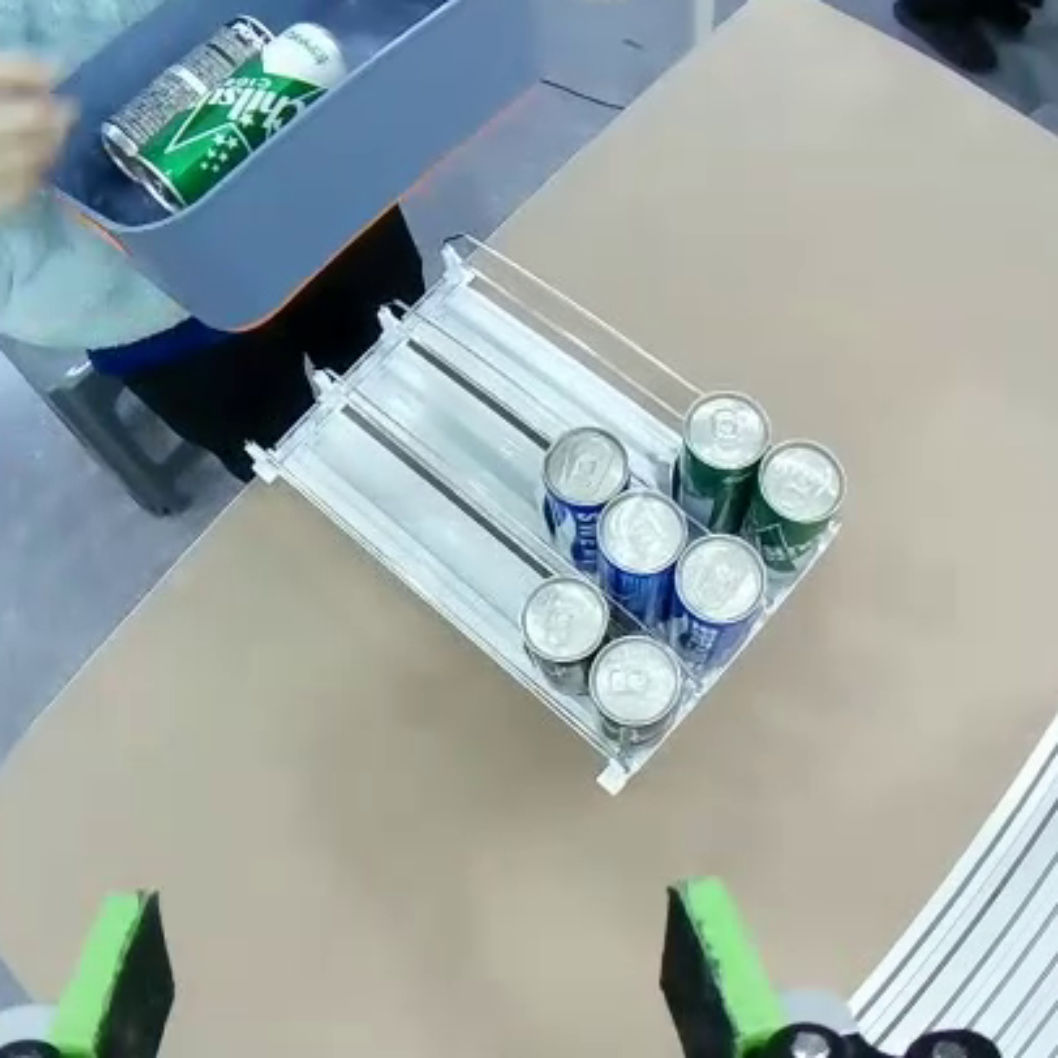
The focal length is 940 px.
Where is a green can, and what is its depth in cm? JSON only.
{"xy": [798, 480], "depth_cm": 51.1}
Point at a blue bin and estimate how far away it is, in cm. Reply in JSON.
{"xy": [441, 50], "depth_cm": 45.7}
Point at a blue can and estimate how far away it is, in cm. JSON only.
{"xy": [642, 525], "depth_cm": 52.4}
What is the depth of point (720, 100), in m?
0.752
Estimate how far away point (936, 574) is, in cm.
61.3
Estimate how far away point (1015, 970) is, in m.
0.642
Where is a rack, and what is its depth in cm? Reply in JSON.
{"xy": [418, 449], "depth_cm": 71.6}
